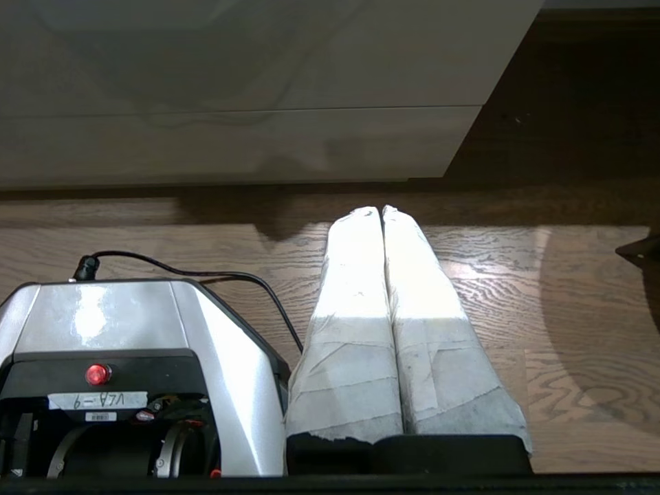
sensor-to-surface at (269, 27) distance (cm): 45.5
camera depth of the surface at (405, 123) (cm): 65.0
the surface at (460, 157) camera depth (cm): 86.8
the surface at (657, 159) depth from viewpoint (cm): 84.7
